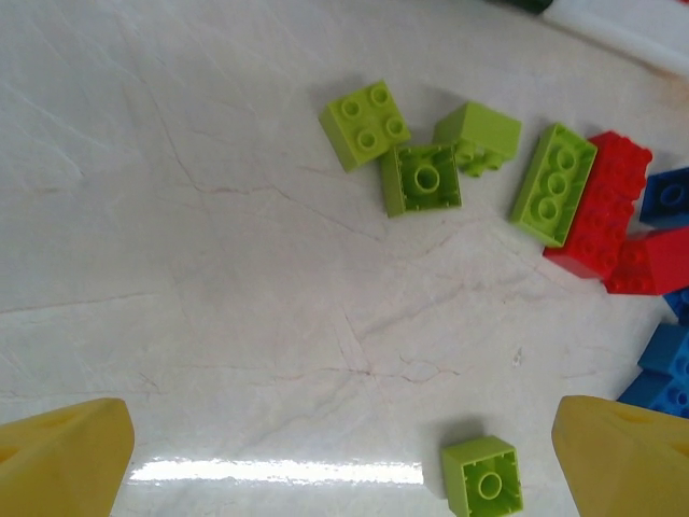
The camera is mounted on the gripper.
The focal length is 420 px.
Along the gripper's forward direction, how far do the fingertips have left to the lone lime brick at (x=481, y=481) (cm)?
7.3 centimetres

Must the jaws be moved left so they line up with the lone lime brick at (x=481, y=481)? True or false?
False

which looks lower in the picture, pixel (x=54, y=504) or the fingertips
Pixel (x=54, y=504)

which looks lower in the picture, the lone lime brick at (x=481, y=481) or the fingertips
The lone lime brick at (x=481, y=481)

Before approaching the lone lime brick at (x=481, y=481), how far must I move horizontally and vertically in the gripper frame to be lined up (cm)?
Right: 7.2 centimetres, down: 12.2 centimetres

